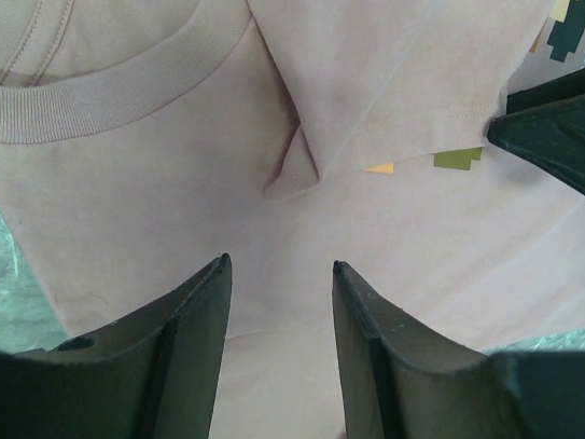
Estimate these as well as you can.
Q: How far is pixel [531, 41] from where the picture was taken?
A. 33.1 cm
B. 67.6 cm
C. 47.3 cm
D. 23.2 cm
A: D.
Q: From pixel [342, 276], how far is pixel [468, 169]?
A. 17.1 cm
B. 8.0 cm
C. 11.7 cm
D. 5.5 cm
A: A.
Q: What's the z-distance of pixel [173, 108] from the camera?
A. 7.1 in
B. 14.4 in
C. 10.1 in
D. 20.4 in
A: A.
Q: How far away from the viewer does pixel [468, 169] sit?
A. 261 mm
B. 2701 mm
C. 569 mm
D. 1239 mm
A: A.
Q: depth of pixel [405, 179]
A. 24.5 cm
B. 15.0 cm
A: A.
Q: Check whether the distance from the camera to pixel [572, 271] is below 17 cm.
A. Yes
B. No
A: B.
